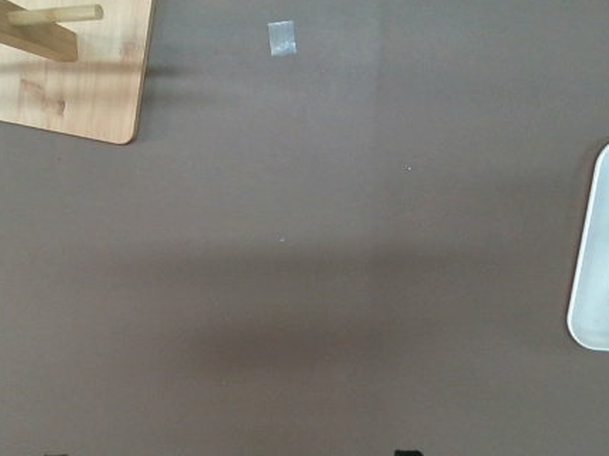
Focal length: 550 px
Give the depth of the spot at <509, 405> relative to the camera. Approx. 0.592 m
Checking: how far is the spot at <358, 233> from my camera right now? Approx. 0.560 m
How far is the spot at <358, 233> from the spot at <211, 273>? Approx. 0.156 m
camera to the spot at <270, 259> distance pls Approx. 0.562 m
